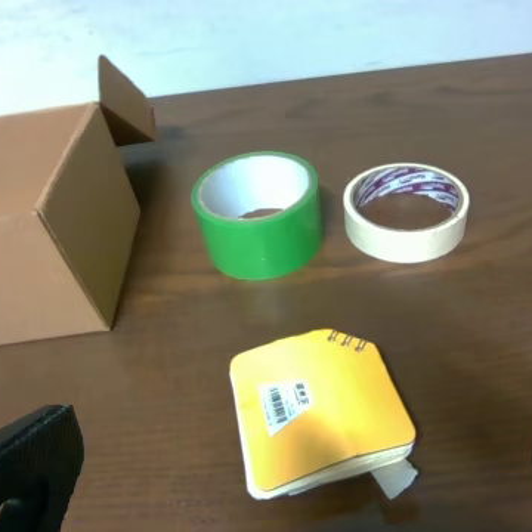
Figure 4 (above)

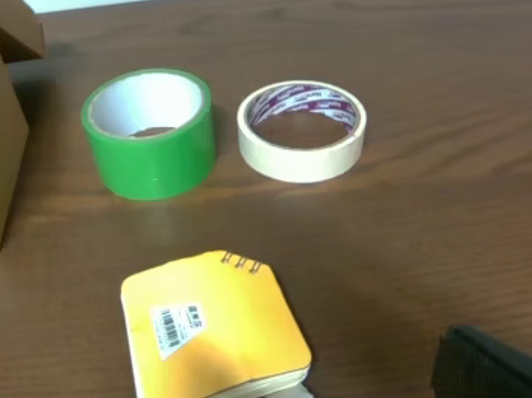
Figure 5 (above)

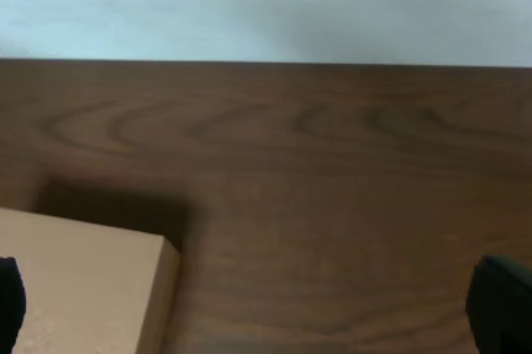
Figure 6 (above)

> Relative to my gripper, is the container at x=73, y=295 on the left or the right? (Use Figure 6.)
Confirmed: left.
